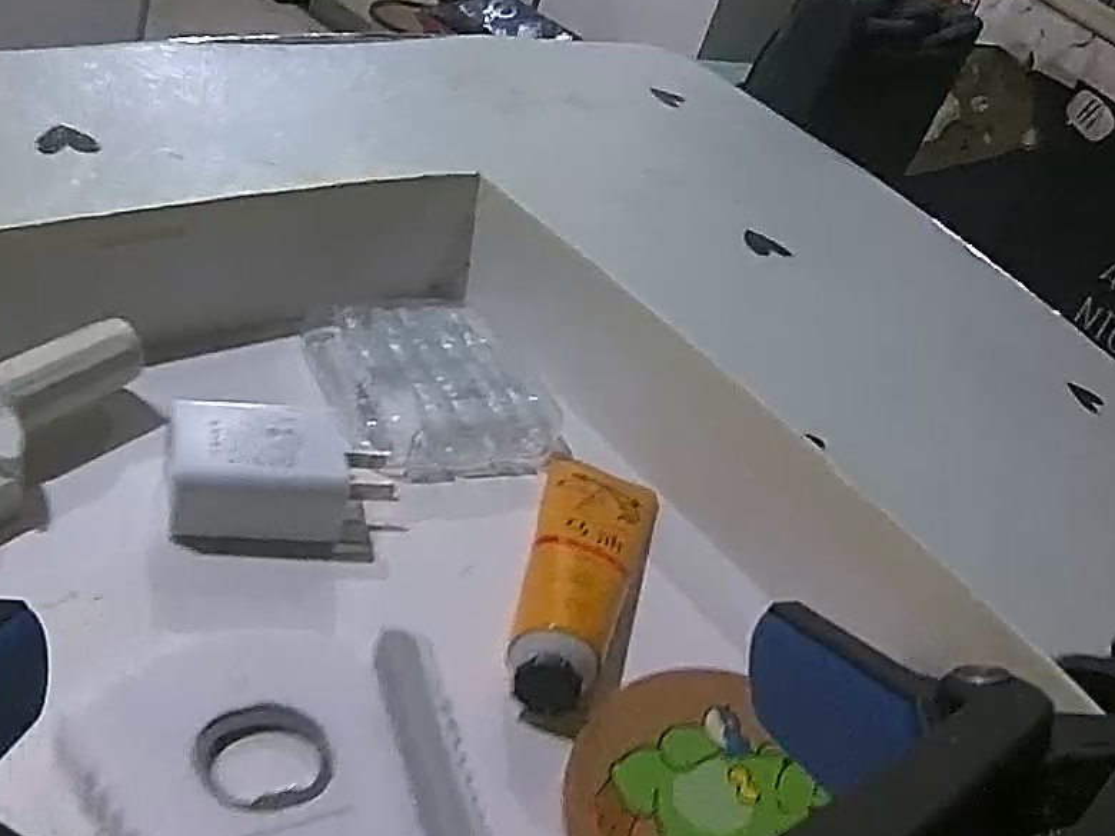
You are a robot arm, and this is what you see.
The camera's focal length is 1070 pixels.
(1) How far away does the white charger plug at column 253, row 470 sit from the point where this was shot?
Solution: Roughly 272 mm.
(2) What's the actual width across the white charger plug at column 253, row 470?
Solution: 38 mm or so.
